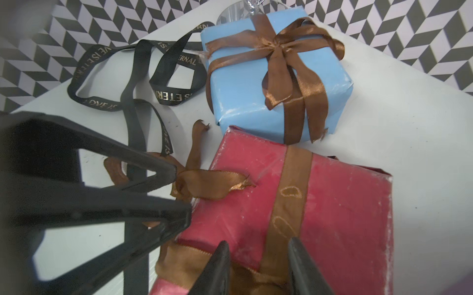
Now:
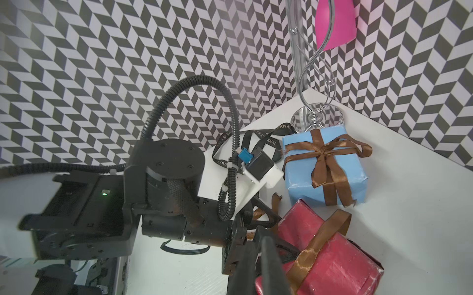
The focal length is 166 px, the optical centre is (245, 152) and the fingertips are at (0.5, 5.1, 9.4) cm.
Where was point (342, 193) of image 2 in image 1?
[314, 115]
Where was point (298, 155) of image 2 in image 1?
[233, 56]
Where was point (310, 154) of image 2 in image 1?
[254, 52]
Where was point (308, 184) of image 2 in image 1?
[256, 105]
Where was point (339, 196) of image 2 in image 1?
[309, 122]
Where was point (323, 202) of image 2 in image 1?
[281, 136]
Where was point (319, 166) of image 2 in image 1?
[275, 66]
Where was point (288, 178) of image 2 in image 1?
[217, 100]
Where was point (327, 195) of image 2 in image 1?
[288, 124]
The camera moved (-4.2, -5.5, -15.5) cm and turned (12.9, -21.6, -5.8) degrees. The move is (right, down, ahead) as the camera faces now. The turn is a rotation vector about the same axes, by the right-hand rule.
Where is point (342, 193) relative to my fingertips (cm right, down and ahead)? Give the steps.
Same point in image 1: (314, 115)
Lens distortion: small
With the camera's turn undone = (314, 115) rotated by (-12.9, 21.6, 5.8) degrees = (406, 161)
Shift in x = 406 − 342 = 64 px
Pixels from centre = 406 − 245 = 161 px
Depth = (focal length × move right − pixels from centre × move ahead) / shift = (166 × (-4.2) − 161 × (-15.5)) / 64 = (-697.2 − (-2495.5)) / 64 = 1798.3 / 64 = 28.1 cm
Right of the camera ≈ 16.4 cm
Down from the camera ≈ 6.4 cm
From the fingertips = (right, down, depth) − fingertips = (16.4, 6.4, 28.1) − (0.5, 5.1, 9.4) = (15.9, 1.3, 18.7) cm
If I closed now, would that point be between the fingertips? no
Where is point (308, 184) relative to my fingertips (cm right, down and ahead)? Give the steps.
Same point in image 1: (256, 105)
Lens distortion: small, but non-square pixels can throw off triangulation
Estimated depth ≈ 29.2 cm
Right of the camera ≈ 11.0 cm
Down from the camera ≈ 5.1 cm
From the fingertips = (right, down, depth) − fingertips = (11.0, 5.1, 29.2) − (0.5, 5.1, 9.4) = (10.5, 0.0, 19.8) cm
If I closed now, would that point be between the fingertips? no
